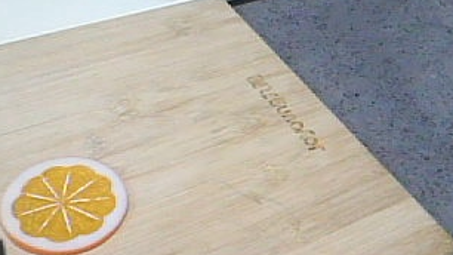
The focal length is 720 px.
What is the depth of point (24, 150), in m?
0.366
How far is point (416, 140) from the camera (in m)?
0.420
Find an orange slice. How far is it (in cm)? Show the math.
Position in the image: (65, 205)
Opposite edges: (0, 206), (126, 206)
Apparent span = 126 − 0 = 126 px
True span ≈ 5.7 cm
Distance = focal length × true span ÷ apparent span = 720 × 5.7 ÷ 126 = 32.6 cm
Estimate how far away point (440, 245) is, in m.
0.349
